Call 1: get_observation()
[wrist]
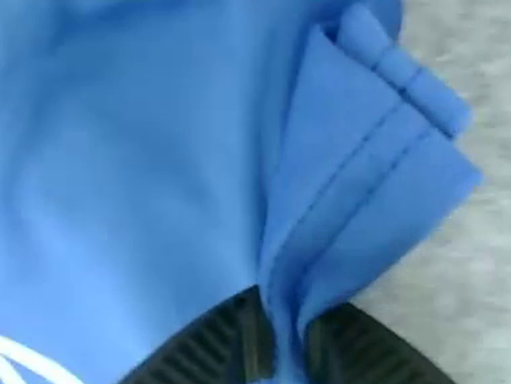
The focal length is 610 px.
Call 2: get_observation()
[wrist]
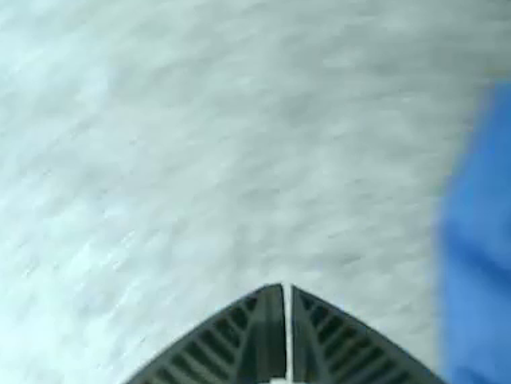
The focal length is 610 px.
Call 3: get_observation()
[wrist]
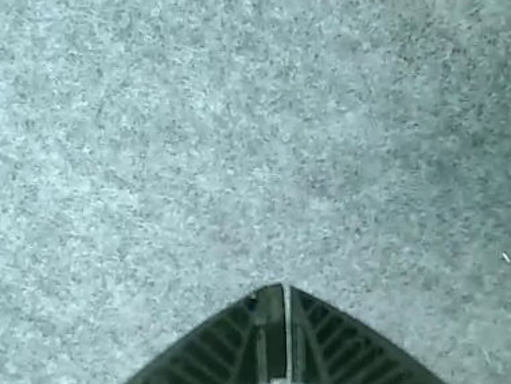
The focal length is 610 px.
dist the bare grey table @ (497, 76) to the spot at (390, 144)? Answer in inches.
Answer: about 1.6 inches
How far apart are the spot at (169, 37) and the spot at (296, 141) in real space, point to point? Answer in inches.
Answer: about 2.1 inches
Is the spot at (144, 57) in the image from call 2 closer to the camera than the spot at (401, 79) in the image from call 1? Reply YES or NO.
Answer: NO
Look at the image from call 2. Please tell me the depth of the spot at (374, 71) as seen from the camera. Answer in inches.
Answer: about 9.3 inches
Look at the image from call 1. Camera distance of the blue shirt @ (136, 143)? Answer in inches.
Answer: about 5.8 inches
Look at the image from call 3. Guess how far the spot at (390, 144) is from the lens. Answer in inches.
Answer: about 7.8 inches
